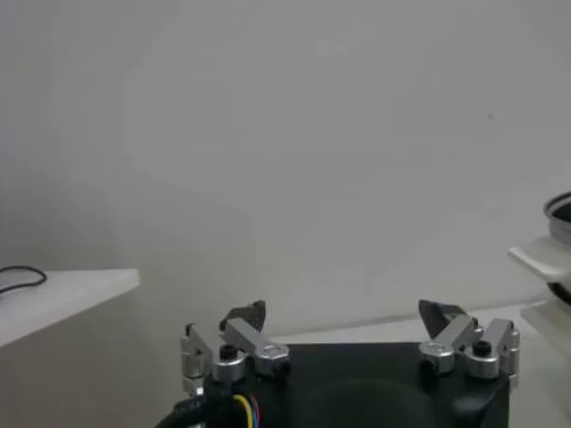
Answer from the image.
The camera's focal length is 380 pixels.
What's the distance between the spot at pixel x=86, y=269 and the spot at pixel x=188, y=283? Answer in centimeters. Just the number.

21.0

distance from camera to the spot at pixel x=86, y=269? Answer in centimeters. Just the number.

78.2

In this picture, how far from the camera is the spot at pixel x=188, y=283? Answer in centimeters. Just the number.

74.5

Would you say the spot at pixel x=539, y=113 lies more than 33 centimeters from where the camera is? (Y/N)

Y

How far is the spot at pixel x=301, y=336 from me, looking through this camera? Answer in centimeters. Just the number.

69.0

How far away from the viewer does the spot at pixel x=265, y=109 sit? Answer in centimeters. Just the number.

66.7

